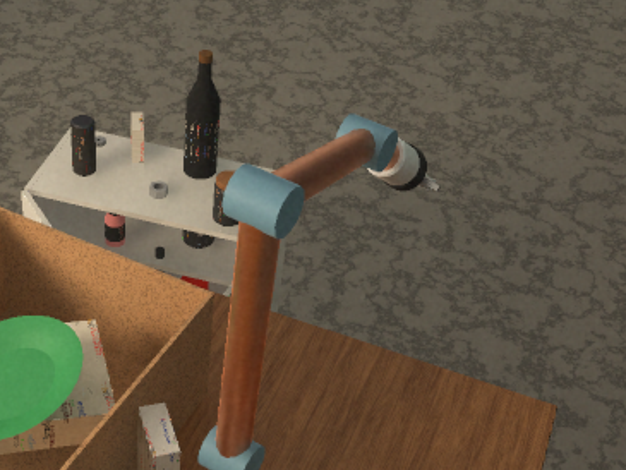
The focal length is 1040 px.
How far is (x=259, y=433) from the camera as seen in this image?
163.7 centimetres

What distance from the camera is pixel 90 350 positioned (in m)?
1.54

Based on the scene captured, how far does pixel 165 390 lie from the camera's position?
1.50 m

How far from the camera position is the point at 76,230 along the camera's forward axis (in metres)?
2.38

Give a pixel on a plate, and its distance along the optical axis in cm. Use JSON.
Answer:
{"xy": [7, 378], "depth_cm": 143.9}

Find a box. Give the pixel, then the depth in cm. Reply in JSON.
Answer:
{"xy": [158, 469], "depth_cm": 137.3}

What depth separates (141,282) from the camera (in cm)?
160.1

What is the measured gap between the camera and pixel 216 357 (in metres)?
1.76
